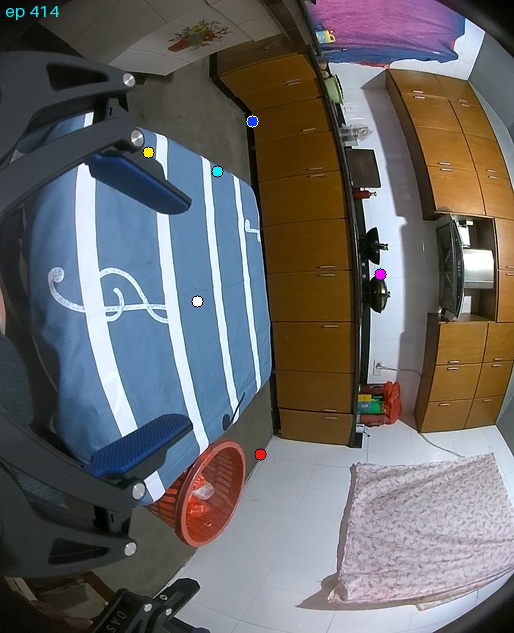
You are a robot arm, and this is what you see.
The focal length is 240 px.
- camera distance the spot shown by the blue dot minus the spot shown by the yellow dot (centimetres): 140
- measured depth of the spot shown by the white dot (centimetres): 40
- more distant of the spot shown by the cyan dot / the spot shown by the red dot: spot shown by the red dot
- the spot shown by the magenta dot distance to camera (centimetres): 203
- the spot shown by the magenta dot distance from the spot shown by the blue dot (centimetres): 185
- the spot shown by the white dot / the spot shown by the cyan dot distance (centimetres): 29
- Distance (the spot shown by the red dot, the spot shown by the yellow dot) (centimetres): 221
